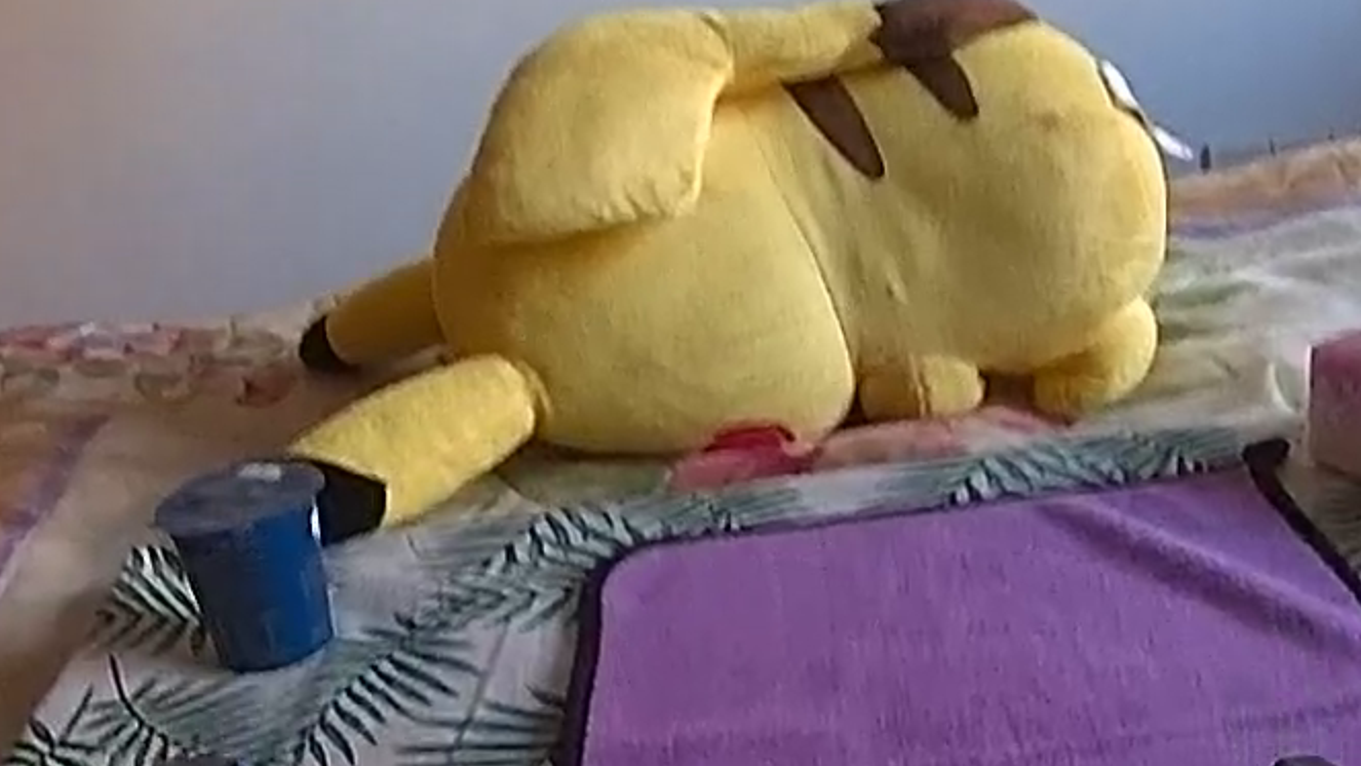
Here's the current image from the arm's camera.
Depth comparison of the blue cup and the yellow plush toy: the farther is the yellow plush toy.
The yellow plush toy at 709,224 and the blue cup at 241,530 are 29 cm apart.
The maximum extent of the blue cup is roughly 8 cm.
